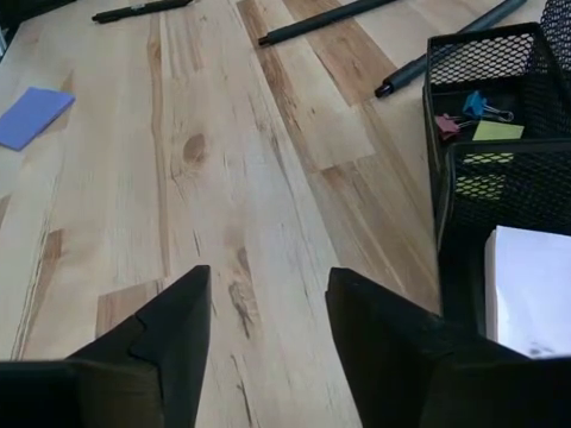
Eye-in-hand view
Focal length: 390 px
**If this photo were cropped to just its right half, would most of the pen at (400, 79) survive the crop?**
yes

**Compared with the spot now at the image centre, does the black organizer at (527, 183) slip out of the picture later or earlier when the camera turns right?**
later

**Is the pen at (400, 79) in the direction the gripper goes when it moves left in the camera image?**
no

